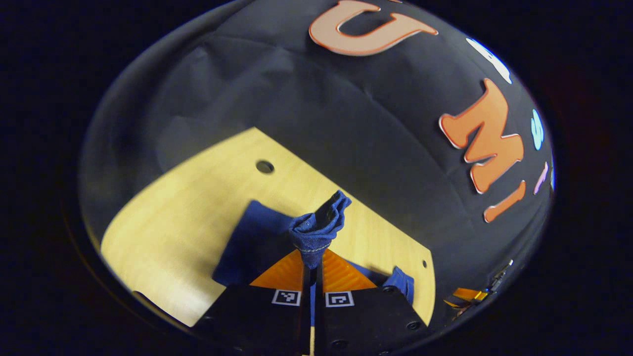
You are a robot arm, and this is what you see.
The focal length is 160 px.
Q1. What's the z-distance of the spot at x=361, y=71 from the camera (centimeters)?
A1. 28.2 centimeters.

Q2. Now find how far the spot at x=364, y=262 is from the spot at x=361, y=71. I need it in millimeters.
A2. 578 millimeters.

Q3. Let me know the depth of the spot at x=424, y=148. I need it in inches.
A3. 13.8 inches.

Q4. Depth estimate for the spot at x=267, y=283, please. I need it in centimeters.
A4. 7.4 centimeters.

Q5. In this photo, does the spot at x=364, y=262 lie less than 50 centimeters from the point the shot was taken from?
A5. Yes.

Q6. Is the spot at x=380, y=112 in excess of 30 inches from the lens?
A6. No.

